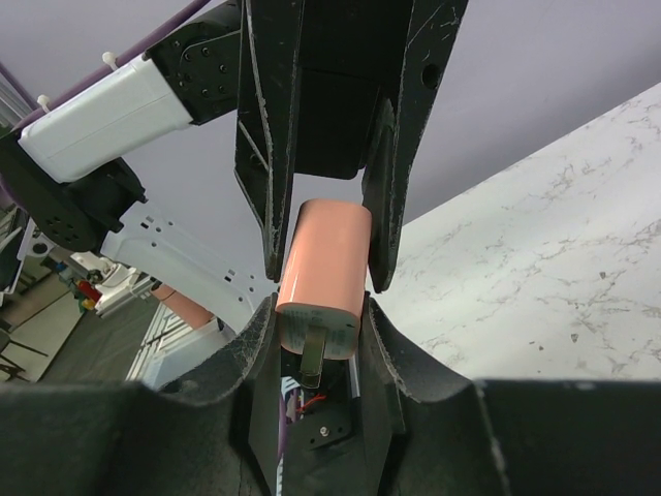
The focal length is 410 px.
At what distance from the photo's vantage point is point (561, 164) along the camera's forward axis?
606 millimetres

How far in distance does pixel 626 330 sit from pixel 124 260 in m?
0.51

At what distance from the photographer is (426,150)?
0.71 meters

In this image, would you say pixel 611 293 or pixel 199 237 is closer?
pixel 611 293

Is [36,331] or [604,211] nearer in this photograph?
[604,211]

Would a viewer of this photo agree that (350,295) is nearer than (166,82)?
Yes

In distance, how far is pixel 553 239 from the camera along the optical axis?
515mm

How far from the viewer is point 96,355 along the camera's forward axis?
351.0cm

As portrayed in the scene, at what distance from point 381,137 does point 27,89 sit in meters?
0.72

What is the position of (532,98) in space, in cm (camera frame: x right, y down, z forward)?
(34.1, -25.1, 67.0)

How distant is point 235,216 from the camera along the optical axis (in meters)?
0.77

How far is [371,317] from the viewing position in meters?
0.12

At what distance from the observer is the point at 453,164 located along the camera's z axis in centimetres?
73.1

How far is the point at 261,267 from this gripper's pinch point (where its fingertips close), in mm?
701

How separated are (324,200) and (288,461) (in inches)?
17.60

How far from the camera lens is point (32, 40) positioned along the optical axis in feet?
1.97

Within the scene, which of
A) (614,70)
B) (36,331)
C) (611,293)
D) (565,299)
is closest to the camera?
(611,293)

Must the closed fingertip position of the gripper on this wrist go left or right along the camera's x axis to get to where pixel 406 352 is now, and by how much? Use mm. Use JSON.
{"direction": "right", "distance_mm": 20}

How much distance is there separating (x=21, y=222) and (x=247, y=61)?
0.64m

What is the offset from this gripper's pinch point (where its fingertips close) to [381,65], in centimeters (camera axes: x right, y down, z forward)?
(2.4, -9.7, 1.8)

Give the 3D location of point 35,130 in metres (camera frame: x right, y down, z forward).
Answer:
(-0.247, -0.100, 0.337)

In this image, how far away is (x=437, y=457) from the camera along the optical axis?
0.05 meters

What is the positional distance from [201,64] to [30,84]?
0.56 metres

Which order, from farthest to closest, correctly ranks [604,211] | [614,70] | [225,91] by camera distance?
[614,70] > [604,211] > [225,91]

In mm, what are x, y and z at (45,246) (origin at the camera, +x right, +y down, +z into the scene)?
(-453, -4, 641)

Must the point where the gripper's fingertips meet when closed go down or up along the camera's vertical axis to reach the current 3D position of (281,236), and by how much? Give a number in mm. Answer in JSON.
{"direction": "up", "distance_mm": 25}

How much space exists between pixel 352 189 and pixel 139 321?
331.0cm
